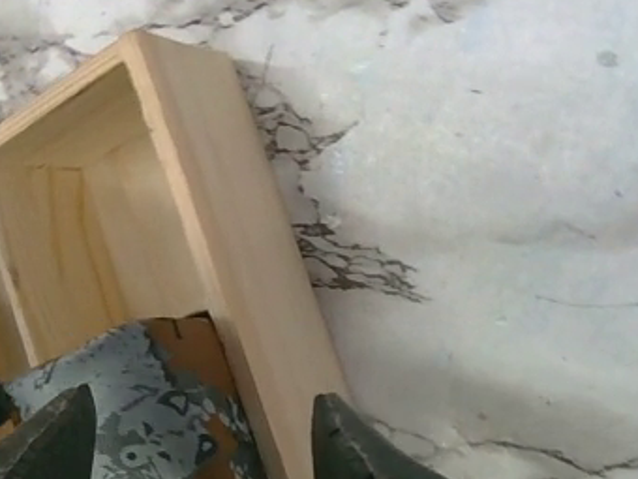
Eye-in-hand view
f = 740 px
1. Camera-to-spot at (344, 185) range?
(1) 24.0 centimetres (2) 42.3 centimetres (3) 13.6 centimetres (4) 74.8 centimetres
1
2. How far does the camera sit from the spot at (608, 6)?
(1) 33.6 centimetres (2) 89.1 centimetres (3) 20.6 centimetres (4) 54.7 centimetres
3
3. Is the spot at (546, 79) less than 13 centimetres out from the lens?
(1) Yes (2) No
2
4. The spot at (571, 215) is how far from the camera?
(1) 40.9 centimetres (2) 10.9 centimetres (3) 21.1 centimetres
3
